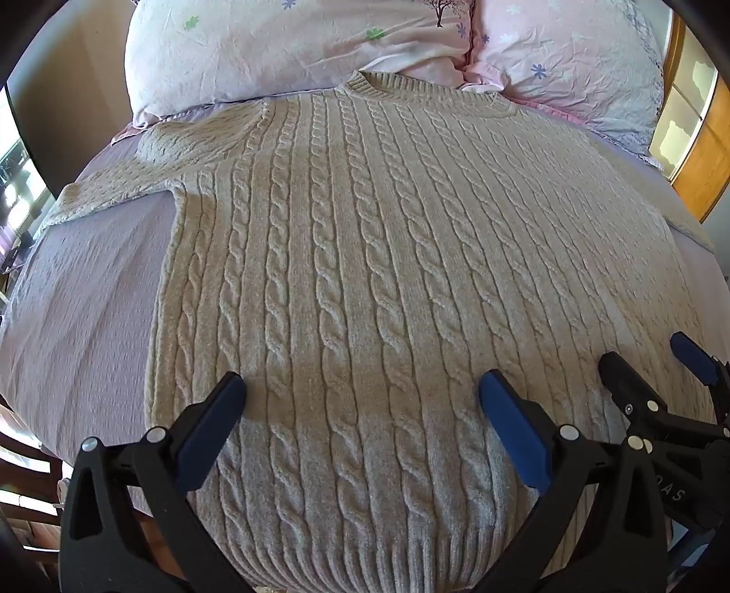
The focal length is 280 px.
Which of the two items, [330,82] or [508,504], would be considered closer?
[508,504]

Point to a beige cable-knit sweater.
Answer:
(365, 237)

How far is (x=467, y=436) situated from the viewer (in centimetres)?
9.0

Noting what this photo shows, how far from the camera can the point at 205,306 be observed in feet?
0.353

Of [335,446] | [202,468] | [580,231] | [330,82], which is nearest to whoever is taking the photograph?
[202,468]

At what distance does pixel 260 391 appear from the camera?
95 mm

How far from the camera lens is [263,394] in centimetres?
9.4

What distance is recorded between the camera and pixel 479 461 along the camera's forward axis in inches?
3.33

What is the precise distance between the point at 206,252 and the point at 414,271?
0.099 m

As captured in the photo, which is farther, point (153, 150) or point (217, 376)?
point (153, 150)

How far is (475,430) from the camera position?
90mm

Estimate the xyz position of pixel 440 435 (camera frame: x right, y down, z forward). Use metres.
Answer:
(0.027, 0.046, 0.090)

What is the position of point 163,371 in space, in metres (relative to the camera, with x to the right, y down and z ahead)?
(-0.083, 0.027, 0.092)

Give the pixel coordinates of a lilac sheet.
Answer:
(82, 292)

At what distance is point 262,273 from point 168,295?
1.88 inches

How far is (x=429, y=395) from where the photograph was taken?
0.097 metres

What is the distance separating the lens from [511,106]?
0.235 meters

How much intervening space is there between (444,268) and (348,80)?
23.3 centimetres

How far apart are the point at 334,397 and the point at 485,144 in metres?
0.210
